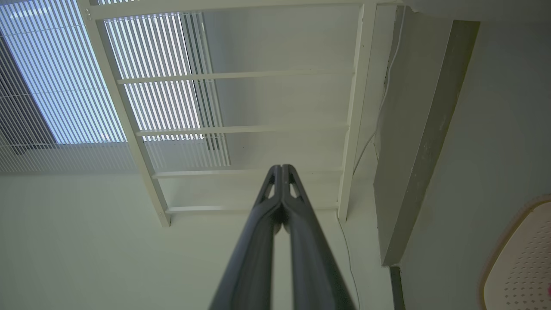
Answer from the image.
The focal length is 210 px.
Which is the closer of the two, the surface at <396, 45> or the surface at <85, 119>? Pretty sure it's the surface at <396, 45>.
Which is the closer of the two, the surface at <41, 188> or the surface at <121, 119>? Pretty sure it's the surface at <121, 119>.
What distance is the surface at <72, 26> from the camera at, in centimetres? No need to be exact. Roughly 81 cm.
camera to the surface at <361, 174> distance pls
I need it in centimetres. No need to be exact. It's 101 cm away.
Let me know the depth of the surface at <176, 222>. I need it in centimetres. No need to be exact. Maybe 100 cm.
